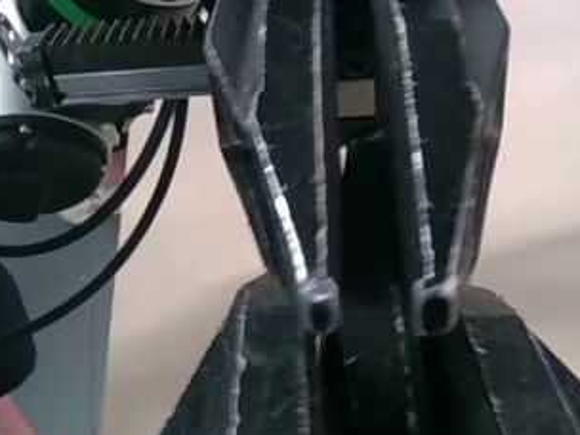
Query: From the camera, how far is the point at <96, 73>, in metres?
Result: 0.229
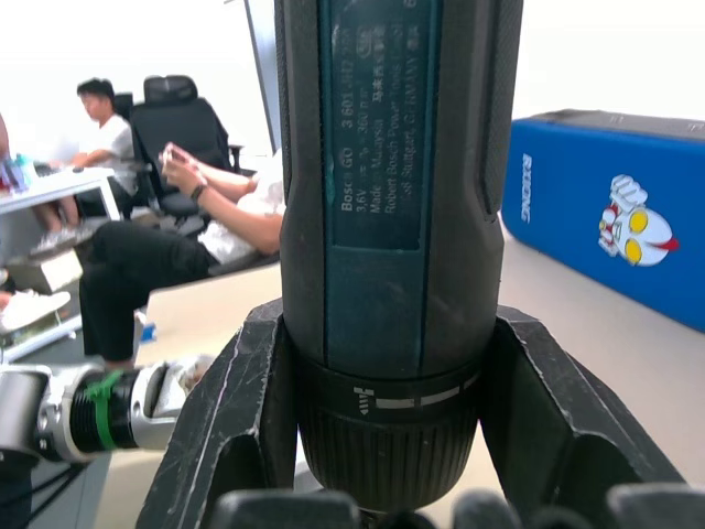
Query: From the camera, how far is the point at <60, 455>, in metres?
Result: 0.275
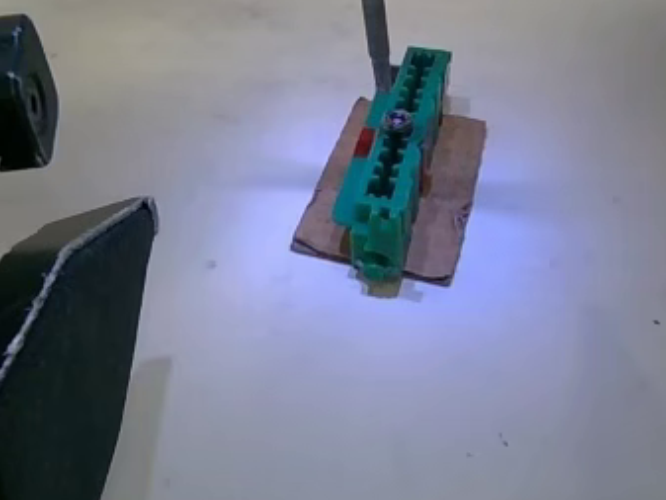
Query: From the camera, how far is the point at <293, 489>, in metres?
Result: 0.105
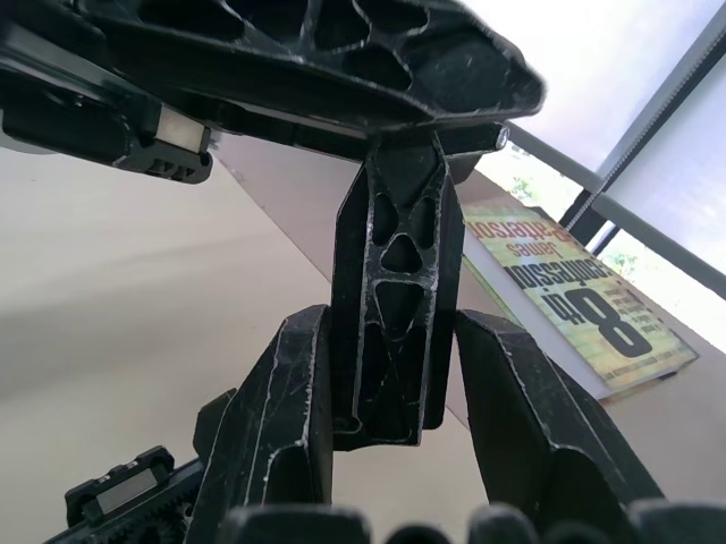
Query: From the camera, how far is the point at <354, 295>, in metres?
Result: 0.086
